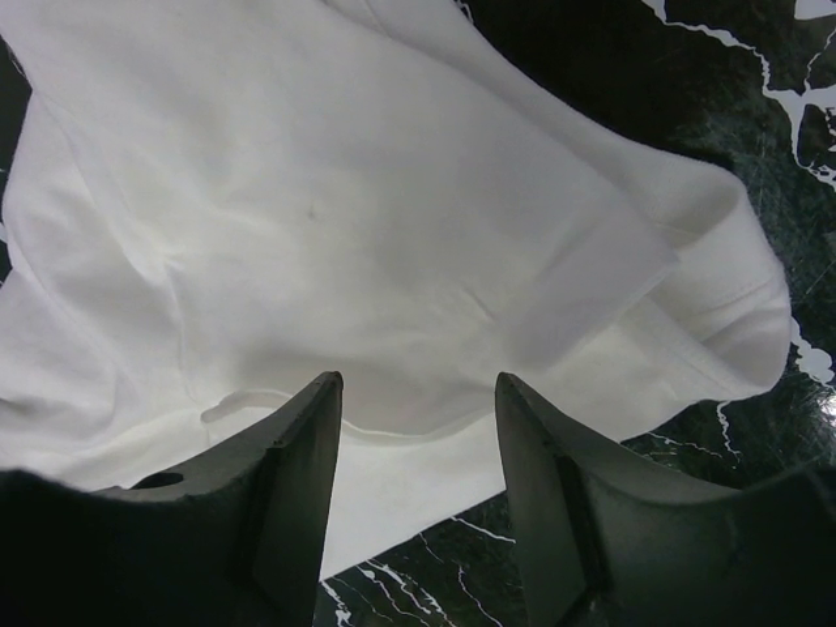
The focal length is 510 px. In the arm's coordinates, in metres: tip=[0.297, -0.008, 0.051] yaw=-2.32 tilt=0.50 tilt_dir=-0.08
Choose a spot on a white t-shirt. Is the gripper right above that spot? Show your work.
White t-shirt: at (265, 195)
Where the gripper would land: (451, 329)
Error right in the image ≈ -0.063 m
Error up in the image ≈ 0.044 m
Image right, in the arm's axes = (cos(yaw), sin(yaw)) = (cos(-2.32), sin(-2.32)) = (-0.681, -0.732)
Image up, in the arm's axes = (-sin(yaw), cos(yaw)) = (0.732, -0.681)
Move = error right × image right + error up × image up = -0.063 × (-0.681, -0.732) + 0.044 × (0.732, -0.681) = (0.075, 0.016) m
Target = tip + move = (0.297, -0.008) + (0.075, 0.016) = (0.372, 0.008) m
Length of the move = √(0.075² + 0.016²) = 0.077 m
Lined up (within 0.02 m)? 0.077 ≥ 0.02, so no
